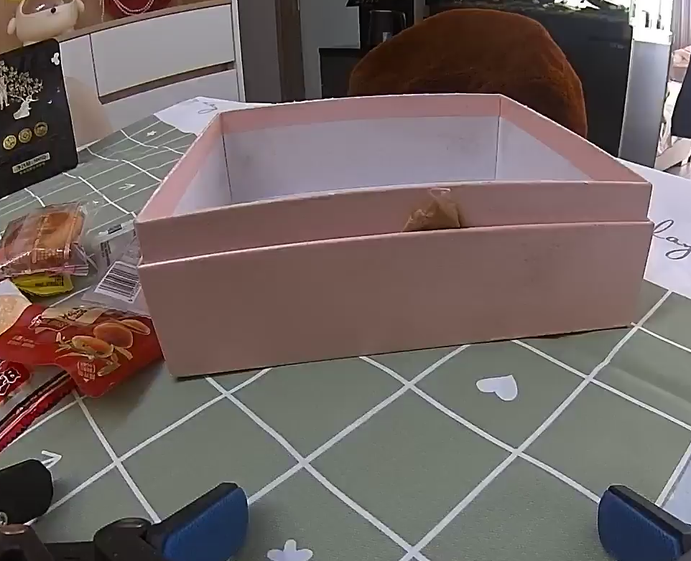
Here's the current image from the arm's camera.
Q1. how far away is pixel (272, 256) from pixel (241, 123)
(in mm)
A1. 199mm

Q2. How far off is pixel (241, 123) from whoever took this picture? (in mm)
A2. 352mm

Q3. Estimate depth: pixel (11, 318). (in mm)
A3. 226mm

